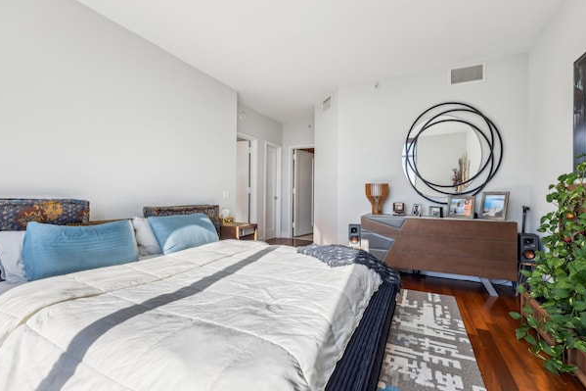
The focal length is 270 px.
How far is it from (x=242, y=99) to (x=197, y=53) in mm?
1441

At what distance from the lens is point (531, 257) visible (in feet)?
8.60

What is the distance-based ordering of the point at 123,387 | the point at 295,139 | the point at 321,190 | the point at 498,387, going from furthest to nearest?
the point at 295,139
the point at 321,190
the point at 498,387
the point at 123,387

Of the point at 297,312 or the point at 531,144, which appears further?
the point at 531,144

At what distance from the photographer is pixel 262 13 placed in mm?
2439

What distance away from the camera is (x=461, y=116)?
3318 millimetres

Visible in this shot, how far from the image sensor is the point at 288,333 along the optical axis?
2.92ft

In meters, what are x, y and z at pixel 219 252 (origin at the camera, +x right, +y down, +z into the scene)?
(-0.57, 0.45, 2.10)

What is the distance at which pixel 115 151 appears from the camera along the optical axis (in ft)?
8.66

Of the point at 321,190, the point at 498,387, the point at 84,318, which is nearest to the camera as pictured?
the point at 84,318

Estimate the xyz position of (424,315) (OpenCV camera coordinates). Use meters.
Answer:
(1.14, 1.04, 2.27)

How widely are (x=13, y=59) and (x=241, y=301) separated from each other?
243 centimetres

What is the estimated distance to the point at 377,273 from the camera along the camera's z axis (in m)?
1.84

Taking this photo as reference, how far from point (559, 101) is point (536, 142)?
2.05 ft

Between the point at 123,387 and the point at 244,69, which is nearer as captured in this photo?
the point at 123,387

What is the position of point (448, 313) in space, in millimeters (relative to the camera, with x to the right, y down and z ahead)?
(1380, 1041, 2311)

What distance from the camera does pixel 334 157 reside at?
13.6 ft

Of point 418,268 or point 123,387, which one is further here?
point 418,268

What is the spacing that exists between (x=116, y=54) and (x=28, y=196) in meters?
1.51

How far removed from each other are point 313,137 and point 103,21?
3.81 m

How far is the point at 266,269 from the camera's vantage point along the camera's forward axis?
64.5 inches

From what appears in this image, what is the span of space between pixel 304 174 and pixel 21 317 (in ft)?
18.3

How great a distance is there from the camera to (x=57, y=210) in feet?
6.64
